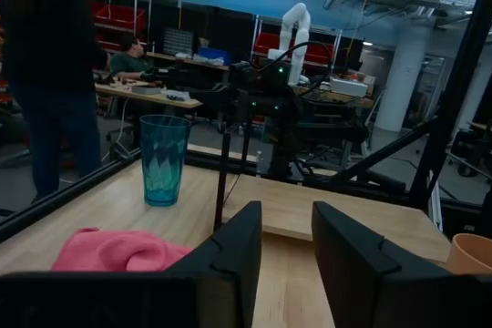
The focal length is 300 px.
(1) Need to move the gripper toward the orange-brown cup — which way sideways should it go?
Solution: right
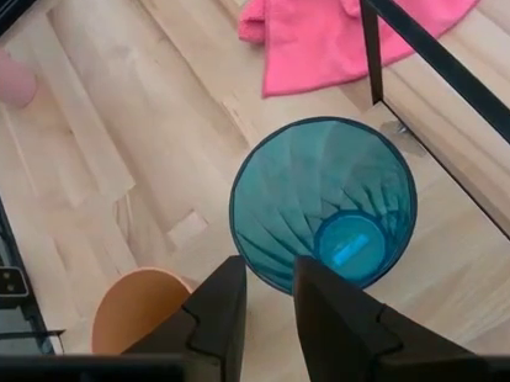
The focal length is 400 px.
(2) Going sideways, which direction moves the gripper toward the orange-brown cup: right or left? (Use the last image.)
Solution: left
